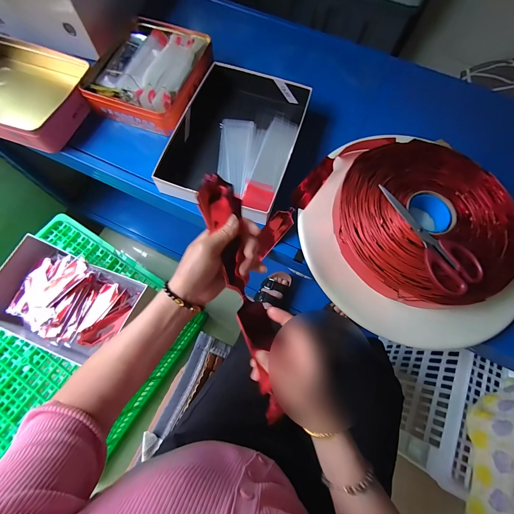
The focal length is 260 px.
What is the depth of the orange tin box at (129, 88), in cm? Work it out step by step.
Opposite edges: (173, 25), (119, 121)
Real size: about 23.4 cm
Size in pixels = sqrt((173 - 119)^2 + (121 - 25)^2) = 110 px
Distance from the camera = focal length * real size / size in pixels = 260 * 23.4 / 110 = 55.3 cm
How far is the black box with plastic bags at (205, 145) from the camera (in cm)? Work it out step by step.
Opposite edges: (240, 67), (194, 203)
Real size: about 29.0 cm
Size in pixels = sqrt((240 - 194)^2 + (203 - 67)^2) = 144 px
Distance from the camera = focal length * real size / size in pixels = 260 * 29.0 / 144 = 52.4 cm
